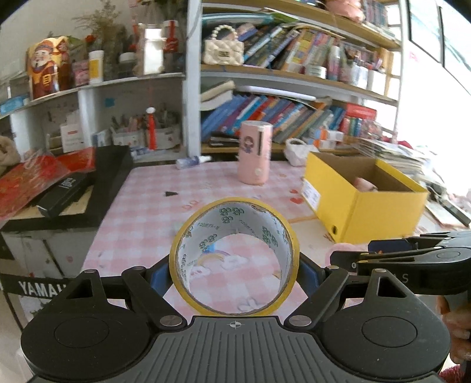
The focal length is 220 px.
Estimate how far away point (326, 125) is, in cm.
85.4
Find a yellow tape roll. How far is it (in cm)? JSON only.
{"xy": [224, 217], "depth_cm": 14.9}
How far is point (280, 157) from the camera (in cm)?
81.5
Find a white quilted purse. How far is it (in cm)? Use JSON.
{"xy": [223, 52], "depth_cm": 57.4}
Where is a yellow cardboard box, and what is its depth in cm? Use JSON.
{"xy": [353, 216], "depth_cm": 34.7}
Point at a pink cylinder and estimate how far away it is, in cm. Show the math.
Location: (255, 133)
Endpoints: (238, 151), (270, 153)
Apparent size = √((270 - 238)² + (153 - 151)²) = 32 px
Real size ≈ 8.4 cm
Distance = focal length × real size / apparent size = 220 × 8.4 / 32 = 57.8 cm
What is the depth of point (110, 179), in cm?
52.3
